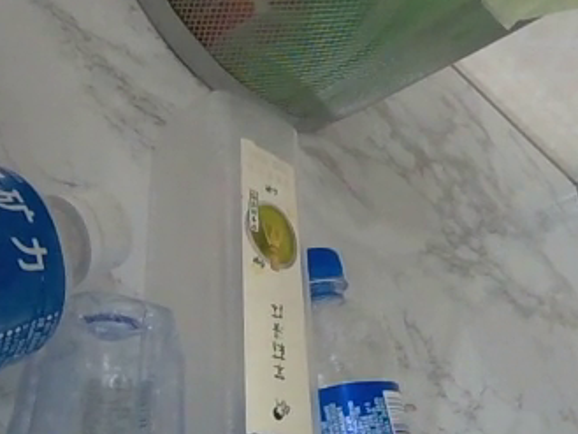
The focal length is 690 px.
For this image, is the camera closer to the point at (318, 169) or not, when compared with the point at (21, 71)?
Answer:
No.
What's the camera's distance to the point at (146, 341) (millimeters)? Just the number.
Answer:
239
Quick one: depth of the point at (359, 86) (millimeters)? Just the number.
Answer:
392
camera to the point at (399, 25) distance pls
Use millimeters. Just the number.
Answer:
341
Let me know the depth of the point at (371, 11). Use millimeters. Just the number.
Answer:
334
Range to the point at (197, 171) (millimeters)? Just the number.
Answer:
297
